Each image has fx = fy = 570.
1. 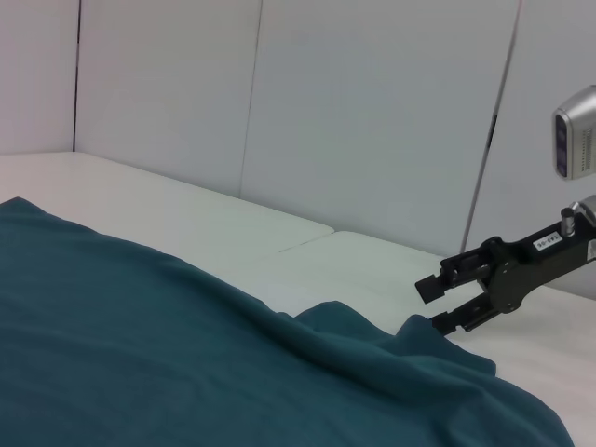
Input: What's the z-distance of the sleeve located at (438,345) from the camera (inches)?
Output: Judging by eye, the sleeve located at (438,345) is 19.1 inches from the camera.
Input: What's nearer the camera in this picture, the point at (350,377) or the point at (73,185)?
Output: In the depth comparison of the point at (350,377) and the point at (73,185), the closer one is the point at (350,377).
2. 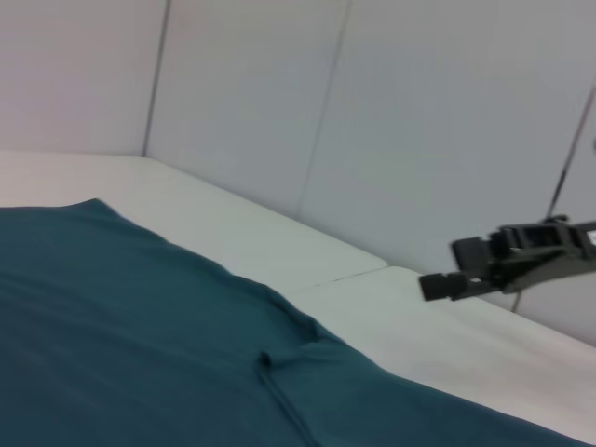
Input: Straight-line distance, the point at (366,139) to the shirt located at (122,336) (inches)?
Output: A straight line from the point at (366,139) to the shirt located at (122,336) would be 22.7 inches long.
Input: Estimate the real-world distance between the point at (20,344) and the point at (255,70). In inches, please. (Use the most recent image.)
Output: From the point at (20,344) to the point at (255,70) it is 28.6 inches.
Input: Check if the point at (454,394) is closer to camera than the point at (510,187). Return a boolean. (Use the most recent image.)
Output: True
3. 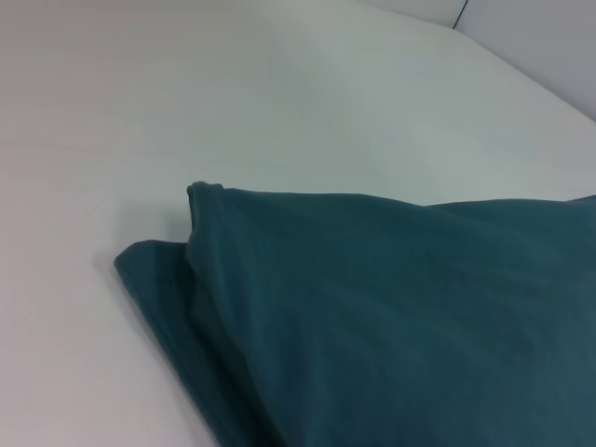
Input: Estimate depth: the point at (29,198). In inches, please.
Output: The estimated depth of the point at (29,198) from the camera is 11.8 inches.
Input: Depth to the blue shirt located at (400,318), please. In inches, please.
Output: The distance between the lens and the blue shirt located at (400,318) is 12.7 inches.
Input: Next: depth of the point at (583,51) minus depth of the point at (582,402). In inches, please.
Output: The offset in depth of the point at (583,51) relative to the point at (582,402) is 25.8 inches.
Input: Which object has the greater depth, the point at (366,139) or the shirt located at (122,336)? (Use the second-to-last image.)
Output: Between the point at (366,139) and the shirt located at (122,336), the more distant from the lens is the point at (366,139).
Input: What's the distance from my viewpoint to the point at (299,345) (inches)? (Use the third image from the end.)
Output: The depth of the point at (299,345) is 17.8 inches.
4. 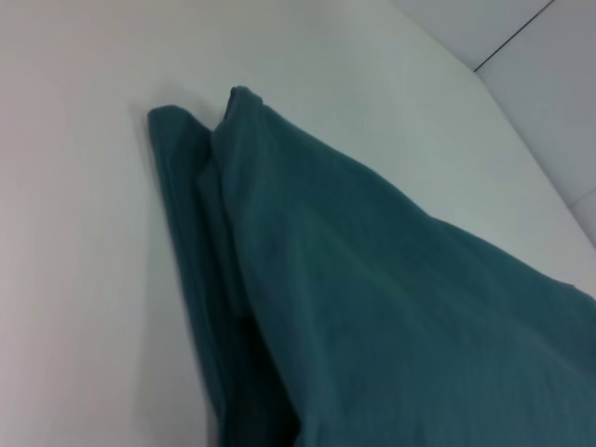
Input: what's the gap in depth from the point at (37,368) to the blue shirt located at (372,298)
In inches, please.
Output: The depth of the blue shirt located at (372,298) exceeds that of the point at (37,368) by 5.8 inches.
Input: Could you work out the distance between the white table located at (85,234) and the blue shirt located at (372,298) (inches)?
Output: As the crow flies, the white table located at (85,234) to the blue shirt located at (372,298) is 6.7 inches.
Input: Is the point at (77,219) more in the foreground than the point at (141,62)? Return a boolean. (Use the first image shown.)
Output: True
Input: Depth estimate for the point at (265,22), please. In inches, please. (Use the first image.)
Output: The camera sees the point at (265,22) at a depth of 35.6 inches.
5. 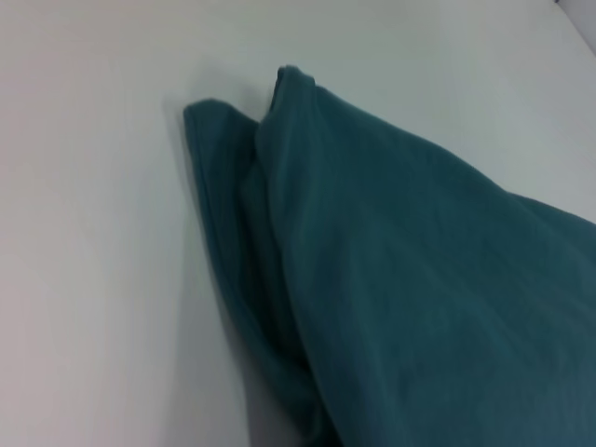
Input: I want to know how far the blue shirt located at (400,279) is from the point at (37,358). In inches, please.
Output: The distance of the blue shirt located at (400,279) from the point at (37,358) is about 6.7 inches.
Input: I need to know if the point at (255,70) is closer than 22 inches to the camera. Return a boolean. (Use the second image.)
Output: False
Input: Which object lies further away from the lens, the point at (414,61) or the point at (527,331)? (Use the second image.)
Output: Of the point at (414,61) and the point at (527,331), the one sitting further away is the point at (414,61).
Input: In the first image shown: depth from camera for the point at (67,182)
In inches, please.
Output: Relative to the camera, the point at (67,182) sits at a depth of 35.3 inches.
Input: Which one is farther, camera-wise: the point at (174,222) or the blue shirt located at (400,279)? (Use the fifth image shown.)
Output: Between the point at (174,222) and the blue shirt located at (400,279), the more distant from the lens is the blue shirt located at (400,279).
